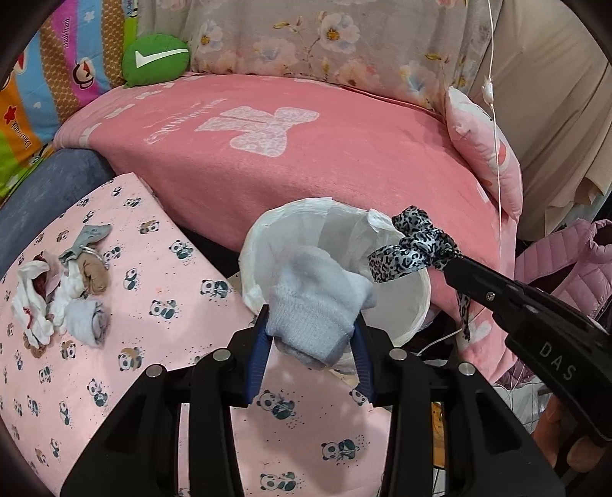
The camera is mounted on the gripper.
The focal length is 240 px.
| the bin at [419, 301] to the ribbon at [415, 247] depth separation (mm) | 146 |
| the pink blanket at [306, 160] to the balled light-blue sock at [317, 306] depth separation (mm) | 289 |
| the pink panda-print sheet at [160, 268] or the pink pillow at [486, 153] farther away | pink pillow |
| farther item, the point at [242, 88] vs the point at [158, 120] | point at [242, 88] |
